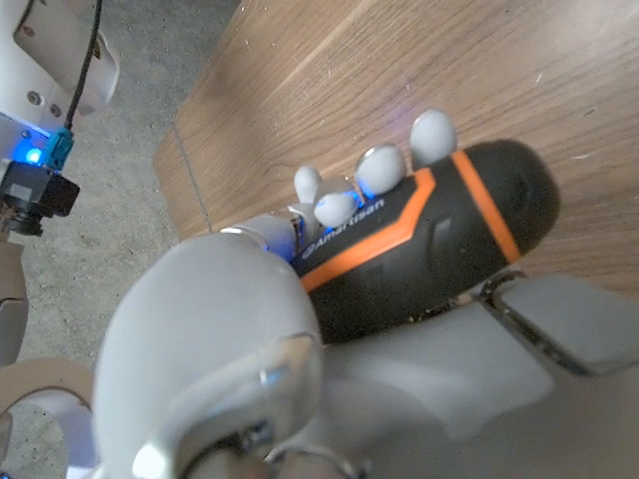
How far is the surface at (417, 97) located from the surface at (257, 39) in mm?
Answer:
~229 mm
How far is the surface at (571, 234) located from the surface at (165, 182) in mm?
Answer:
~802 mm
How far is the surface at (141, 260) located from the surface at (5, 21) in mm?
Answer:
~636 mm
